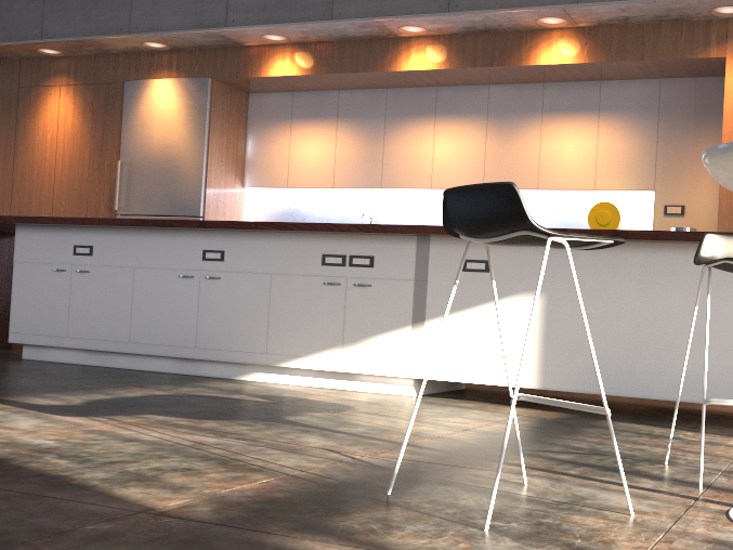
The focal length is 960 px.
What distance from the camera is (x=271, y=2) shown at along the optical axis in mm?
7946

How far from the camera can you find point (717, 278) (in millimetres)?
4642

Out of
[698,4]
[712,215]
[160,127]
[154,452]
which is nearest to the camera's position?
[154,452]

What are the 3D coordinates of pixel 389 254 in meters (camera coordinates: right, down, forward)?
(0.13, -0.11, 5.51)

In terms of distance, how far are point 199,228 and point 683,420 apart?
3105 millimetres

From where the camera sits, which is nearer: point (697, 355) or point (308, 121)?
point (697, 355)

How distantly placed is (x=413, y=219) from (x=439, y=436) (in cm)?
501

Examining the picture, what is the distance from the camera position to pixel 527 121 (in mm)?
7950

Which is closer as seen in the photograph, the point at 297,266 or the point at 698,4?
the point at 297,266

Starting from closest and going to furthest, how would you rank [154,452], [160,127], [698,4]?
[154,452] → [698,4] → [160,127]

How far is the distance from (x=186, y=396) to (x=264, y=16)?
13.5ft

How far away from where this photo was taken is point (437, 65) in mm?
7766

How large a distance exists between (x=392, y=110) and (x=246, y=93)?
60.5 inches

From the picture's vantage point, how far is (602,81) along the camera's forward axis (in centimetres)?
767

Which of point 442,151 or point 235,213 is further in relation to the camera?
point 235,213

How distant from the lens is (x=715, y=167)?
234 centimetres

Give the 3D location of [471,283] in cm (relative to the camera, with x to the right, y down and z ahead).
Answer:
(58, 4, 526)

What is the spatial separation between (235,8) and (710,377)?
17.1 ft

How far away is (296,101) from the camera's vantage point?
29.6ft

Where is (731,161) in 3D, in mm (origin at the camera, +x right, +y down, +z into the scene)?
(884, -276, 2255)

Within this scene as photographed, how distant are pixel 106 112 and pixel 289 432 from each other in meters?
6.38

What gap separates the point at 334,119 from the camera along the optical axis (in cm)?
882

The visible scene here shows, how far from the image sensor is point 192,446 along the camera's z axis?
10.7 feet
